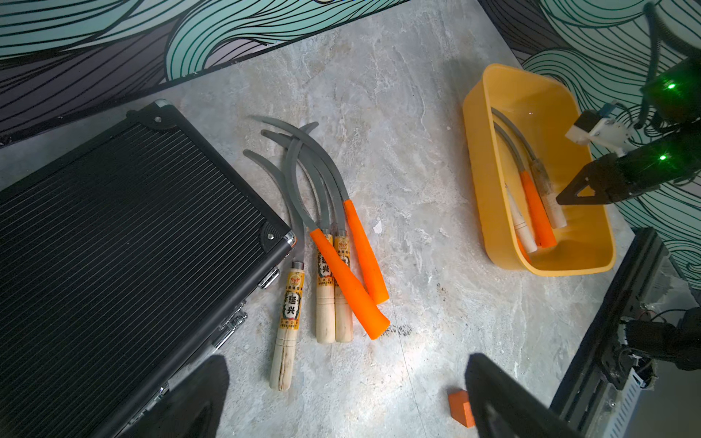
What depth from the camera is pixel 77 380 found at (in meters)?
0.20

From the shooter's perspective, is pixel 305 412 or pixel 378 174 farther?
pixel 378 174

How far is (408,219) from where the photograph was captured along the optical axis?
0.40m

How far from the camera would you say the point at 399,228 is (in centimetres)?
38.8

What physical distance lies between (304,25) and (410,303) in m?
0.46

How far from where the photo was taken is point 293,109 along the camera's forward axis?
0.38 meters

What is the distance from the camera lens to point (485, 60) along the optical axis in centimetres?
55.1

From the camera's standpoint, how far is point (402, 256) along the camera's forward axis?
1.248 ft

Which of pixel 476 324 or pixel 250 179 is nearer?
pixel 250 179

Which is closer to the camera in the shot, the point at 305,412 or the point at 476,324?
the point at 305,412

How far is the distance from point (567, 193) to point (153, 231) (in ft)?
2.02

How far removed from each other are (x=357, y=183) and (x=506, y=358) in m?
0.36

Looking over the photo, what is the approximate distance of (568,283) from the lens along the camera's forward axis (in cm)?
48.5

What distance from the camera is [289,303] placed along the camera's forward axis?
296mm

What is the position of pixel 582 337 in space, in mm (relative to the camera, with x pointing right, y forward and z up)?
(449, 466, -203)

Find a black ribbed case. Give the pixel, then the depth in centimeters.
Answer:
(114, 246), 22.3 centimeters

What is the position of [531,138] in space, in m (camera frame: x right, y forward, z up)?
(0.405, 0.535, 0.172)

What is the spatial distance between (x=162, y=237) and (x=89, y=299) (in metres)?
0.07
